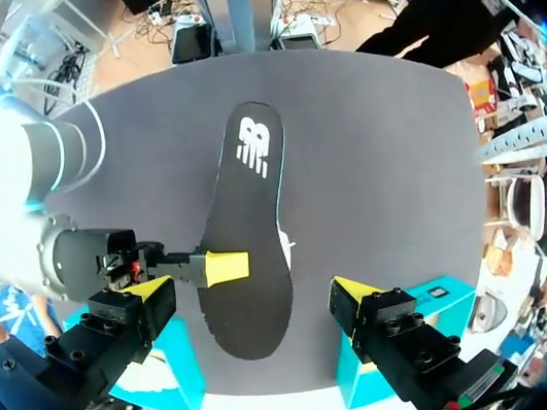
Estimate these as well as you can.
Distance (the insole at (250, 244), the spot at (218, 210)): 1.6 in
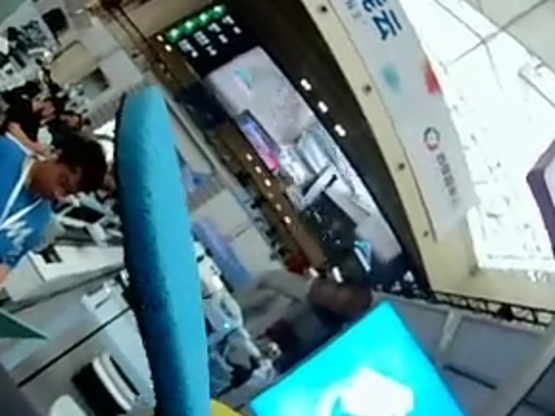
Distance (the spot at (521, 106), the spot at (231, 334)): 215.7 in
